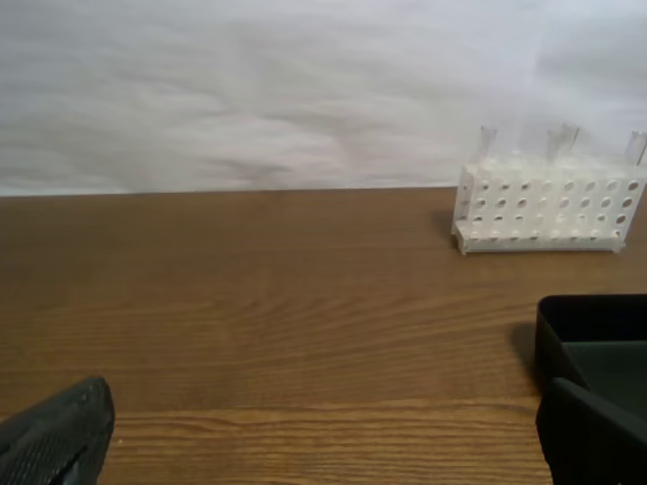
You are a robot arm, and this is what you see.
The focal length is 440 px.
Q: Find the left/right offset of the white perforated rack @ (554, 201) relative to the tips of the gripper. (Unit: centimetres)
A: right: 23.0
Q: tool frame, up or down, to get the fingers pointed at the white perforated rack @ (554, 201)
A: down
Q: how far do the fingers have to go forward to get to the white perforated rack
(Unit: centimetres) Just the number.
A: 35.9
